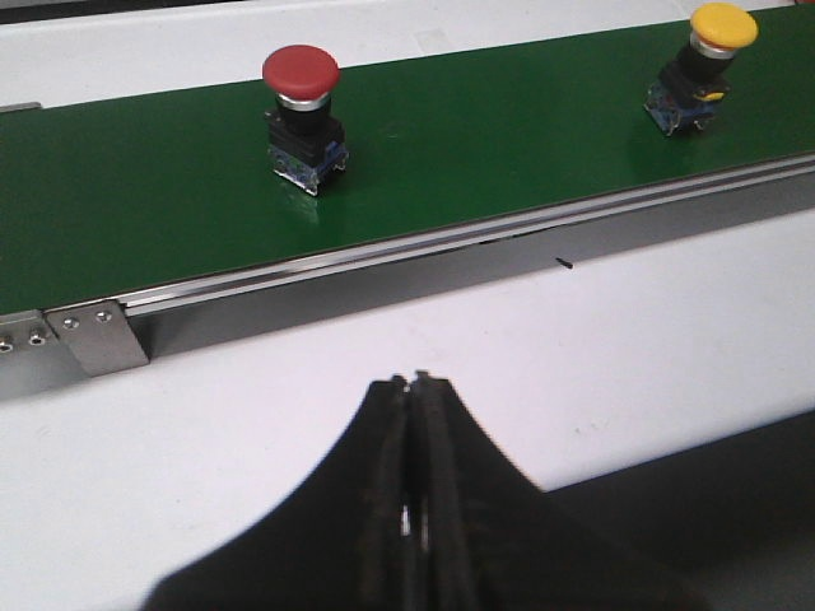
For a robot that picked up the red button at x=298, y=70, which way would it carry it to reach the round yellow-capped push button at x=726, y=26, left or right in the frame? Right.
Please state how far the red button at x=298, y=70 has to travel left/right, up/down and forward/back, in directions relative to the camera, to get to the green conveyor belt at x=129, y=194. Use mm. 103 mm to the left; 55 mm down; 45 mm forward.
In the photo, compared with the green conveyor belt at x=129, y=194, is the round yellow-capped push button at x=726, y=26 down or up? Up.
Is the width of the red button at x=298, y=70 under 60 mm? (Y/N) Y.
